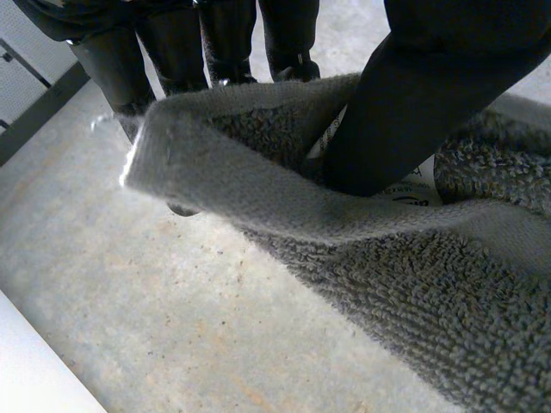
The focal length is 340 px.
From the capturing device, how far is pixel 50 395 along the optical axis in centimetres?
66.7

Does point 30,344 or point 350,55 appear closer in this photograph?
point 30,344

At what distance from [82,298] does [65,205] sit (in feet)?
1.083

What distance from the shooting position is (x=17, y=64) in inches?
43.32

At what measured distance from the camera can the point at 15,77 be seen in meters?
1.109

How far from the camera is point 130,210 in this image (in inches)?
38.21

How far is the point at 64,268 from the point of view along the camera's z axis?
0.932 m

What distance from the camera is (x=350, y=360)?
67.1 cm

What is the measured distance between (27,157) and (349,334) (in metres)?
1.224

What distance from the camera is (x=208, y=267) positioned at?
0.832m

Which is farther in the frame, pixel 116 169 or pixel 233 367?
pixel 116 169

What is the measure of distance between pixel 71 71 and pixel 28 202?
51.0 cm

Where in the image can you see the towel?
[387, 301]

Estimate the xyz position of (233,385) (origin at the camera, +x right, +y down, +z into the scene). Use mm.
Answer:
(-89, 368, 699)

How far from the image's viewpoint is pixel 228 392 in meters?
0.695

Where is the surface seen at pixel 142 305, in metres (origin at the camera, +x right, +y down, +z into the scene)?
(-0.330, 0.236, 0.828)

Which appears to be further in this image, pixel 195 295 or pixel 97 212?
pixel 97 212

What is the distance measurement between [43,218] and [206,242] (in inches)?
22.48
